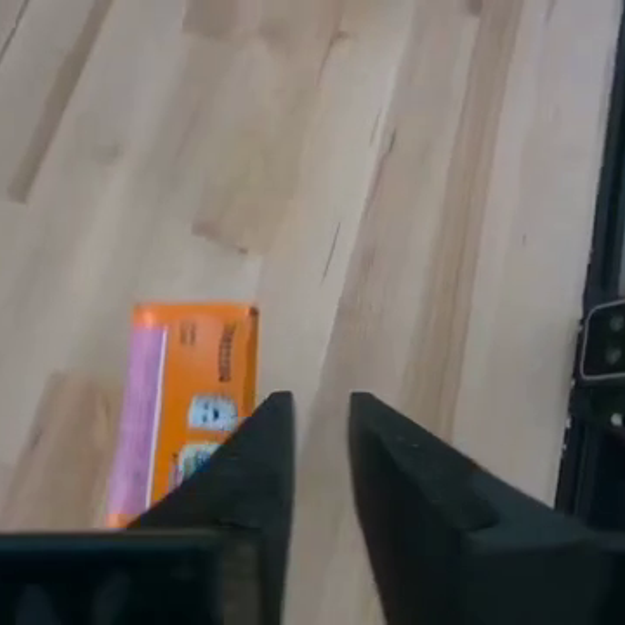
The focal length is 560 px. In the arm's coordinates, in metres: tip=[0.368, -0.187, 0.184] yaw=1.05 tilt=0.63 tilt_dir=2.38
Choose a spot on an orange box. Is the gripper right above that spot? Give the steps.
Orange box: at (193, 339)
Where the gripper would land: (229, 448)
Error right in the picture ≈ -0.024 m
Error up in the picture ≈ 0.028 m
Picture right, in the arm's axes = (cos(yaw), sin(yaw)) = (cos(1.05), sin(1.05)) = (0.498, 0.867)
Picture up, in the arm's axes = (-sin(yaw), cos(yaw)) = (-0.867, 0.498)
Move = error right · picture right + error up · picture up = -0.024 · (0.498, 0.867) + 0.028 · (-0.867, 0.498) = (-0.036, -0.007) m
New position = tip + move = (0.368, -0.187) + (-0.036, -0.007) = (0.332, -0.194) m
Distance to move = √((-0.036)² + (-0.007)²) = 0.037 m
Lined up (within 0.02 m)? 0.037 ≥ 0.02, so no
